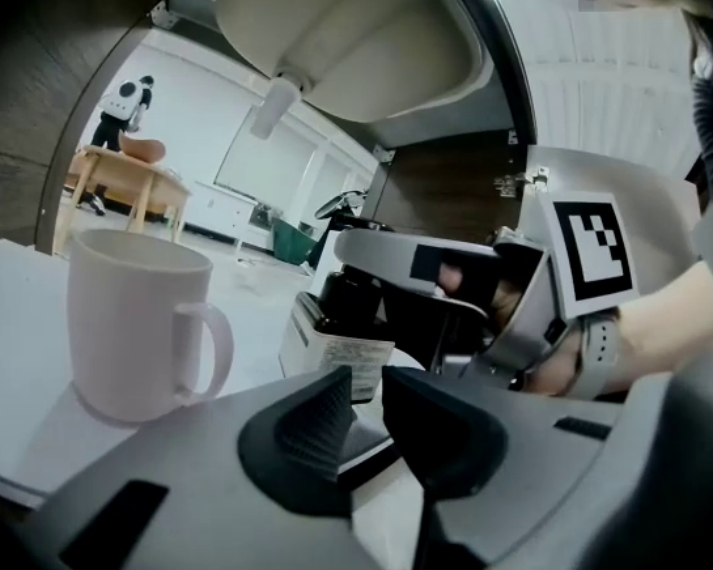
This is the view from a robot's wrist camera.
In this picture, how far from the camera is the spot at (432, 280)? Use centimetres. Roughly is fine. I'd say 10cm.
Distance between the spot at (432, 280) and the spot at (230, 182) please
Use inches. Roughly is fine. Approximately 158in.
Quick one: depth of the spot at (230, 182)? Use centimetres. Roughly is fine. Around 290cm.
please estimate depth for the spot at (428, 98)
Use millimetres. 266mm, roughly.
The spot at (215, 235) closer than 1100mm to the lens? no
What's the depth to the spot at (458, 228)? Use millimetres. Approximately 382mm.
